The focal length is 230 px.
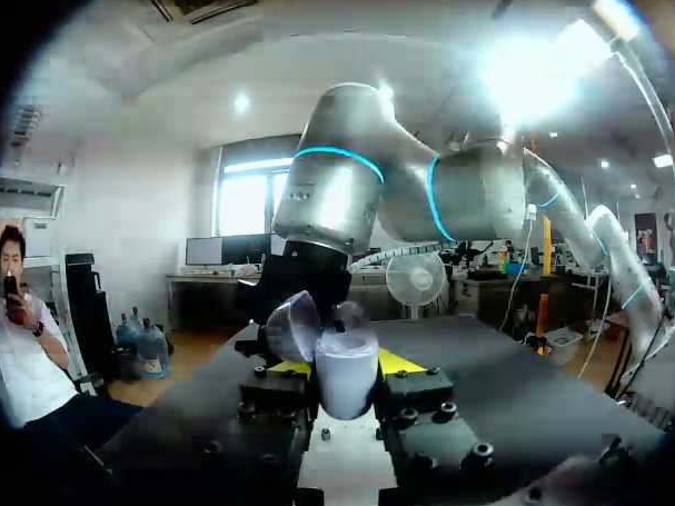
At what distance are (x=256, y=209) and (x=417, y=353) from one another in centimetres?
296.4

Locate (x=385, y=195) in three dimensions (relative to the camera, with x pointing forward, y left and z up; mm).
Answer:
(232, -49, 60)

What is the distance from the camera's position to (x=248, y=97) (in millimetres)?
1933

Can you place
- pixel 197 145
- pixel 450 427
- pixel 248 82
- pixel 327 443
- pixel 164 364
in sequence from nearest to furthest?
1. pixel 450 427
2. pixel 327 443
3. pixel 164 364
4. pixel 248 82
5. pixel 197 145

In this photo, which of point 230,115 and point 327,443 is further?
point 230,115

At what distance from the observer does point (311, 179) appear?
19.2 cm

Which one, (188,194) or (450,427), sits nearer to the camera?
(450,427)

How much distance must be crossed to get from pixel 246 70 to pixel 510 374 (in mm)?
2507

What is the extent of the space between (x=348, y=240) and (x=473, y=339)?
0.45 metres

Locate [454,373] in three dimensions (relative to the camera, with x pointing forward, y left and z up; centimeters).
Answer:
(32.5, -19.8, -20.4)

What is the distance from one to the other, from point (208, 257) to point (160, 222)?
0.77 metres

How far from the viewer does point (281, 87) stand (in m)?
1.86

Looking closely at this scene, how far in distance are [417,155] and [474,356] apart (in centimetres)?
38.7

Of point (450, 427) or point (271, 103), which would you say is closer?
point (450, 427)

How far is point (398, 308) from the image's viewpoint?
2.32 m

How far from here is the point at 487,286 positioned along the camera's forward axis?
4.194 ft

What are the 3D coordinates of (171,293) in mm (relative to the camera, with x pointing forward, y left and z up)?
(2324, 2041, -470)

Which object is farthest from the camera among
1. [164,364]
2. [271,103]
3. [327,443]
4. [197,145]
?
[197,145]

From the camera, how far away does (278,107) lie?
2.19 meters

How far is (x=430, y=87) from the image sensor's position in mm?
1809

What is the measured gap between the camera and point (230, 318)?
9.055 feet

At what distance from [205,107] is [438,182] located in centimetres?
278.3

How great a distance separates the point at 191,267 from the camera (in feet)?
8.41
